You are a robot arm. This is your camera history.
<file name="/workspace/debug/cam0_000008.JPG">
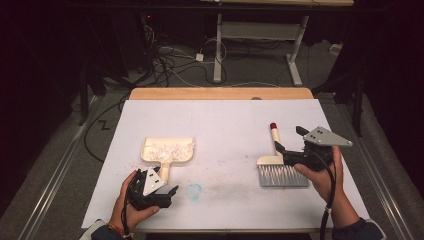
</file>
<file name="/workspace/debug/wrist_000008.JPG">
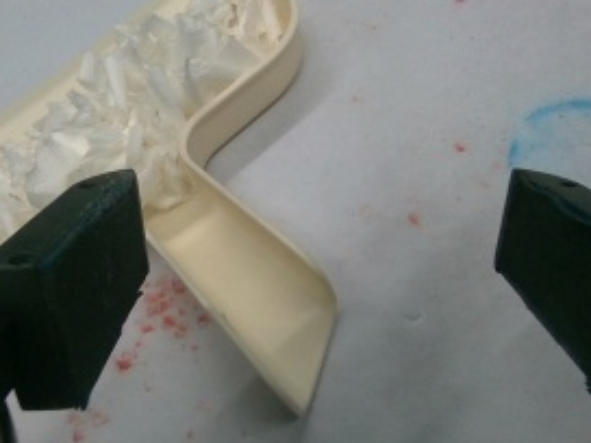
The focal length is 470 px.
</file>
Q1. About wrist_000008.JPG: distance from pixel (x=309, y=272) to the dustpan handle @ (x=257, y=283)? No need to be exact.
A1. about 16 mm

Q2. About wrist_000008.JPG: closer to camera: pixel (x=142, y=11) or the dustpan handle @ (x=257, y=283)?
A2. the dustpan handle @ (x=257, y=283)

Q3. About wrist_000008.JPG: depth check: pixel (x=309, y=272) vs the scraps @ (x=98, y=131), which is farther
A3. the scraps @ (x=98, y=131)

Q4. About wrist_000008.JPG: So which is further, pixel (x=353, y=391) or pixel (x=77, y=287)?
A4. pixel (x=353, y=391)

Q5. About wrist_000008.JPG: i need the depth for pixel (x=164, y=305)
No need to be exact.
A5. about 142 mm

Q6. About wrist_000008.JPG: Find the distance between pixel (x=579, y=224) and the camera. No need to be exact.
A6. about 75 mm

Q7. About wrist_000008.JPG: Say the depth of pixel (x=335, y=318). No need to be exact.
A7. about 128 mm

